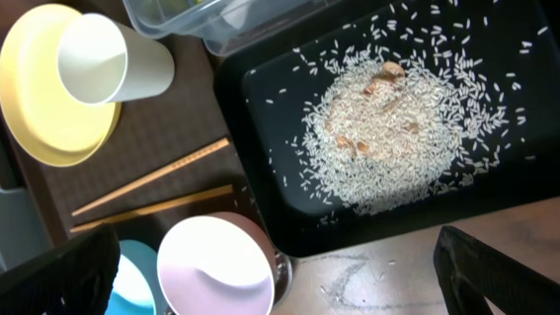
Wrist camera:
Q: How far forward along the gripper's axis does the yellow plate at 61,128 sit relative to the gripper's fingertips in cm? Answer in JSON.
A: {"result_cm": 28.4}
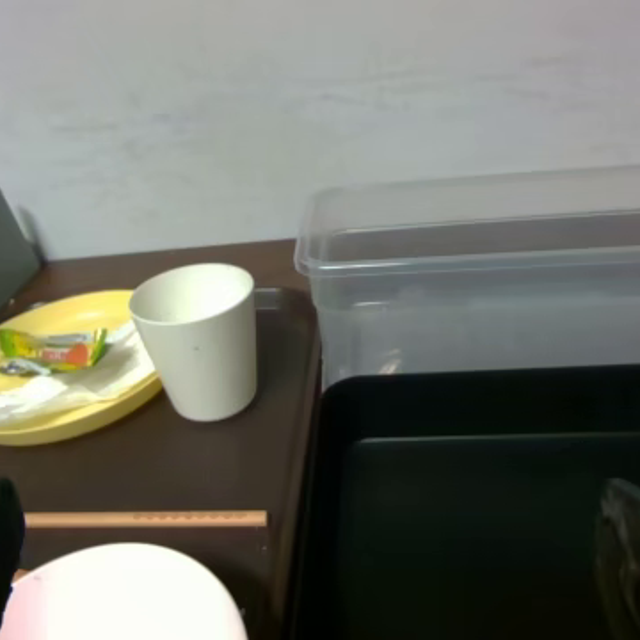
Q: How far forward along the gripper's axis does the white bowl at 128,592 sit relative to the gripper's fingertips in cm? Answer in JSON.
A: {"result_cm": 9.3}
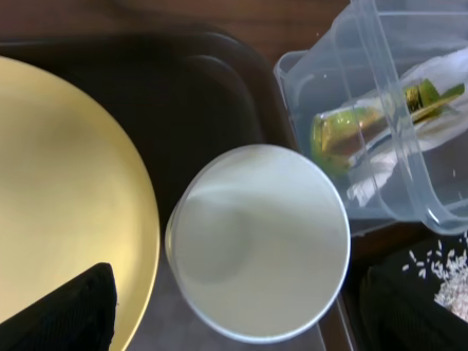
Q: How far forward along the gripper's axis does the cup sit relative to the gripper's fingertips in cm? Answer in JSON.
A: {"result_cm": 8.2}
